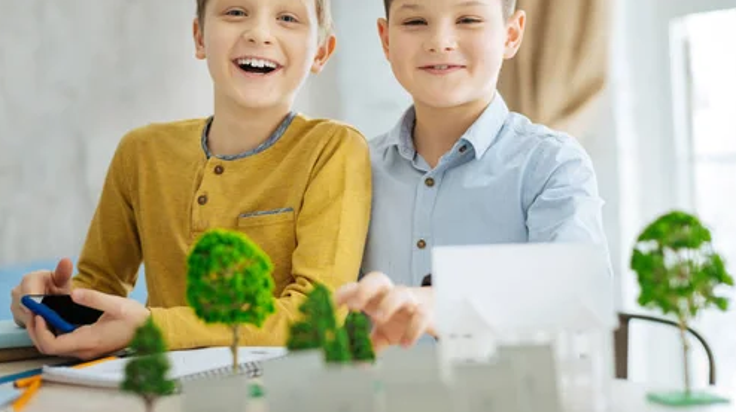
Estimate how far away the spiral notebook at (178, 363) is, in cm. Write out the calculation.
Opposite edges: (42, 377), (284, 356)
Physical span ~ 26.0 cm
Span in the image = sqrt((284 - 42)**2 + (377 - 356)**2) = 243 px
Focal length ~ 1010 px
Depth = focal length * physical span / span in the image = 1010 * 26.0 / 243 = 108.1 cm
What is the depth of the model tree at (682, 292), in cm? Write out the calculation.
Opposite edges: (674, 209), (699, 405)
Physical span ~ 16.0 cm
Span in the image = sqrt((699 - 674)**2 + (405 - 209)**2) = 198 px
Depth = focal length * physical span / span in the image = 1010 * 16.0 / 198 = 81.6 cm
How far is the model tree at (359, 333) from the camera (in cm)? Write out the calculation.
Opposite edges: (355, 311), (362, 362)
Physical span ~ 4.2 cm
Span in the image = sqrt((362 - 355)**2 + (362 - 311)**2) = 51 px
Depth = focal length * physical span / span in the image = 1010 * 4.2 / 51 = 83.2 cm
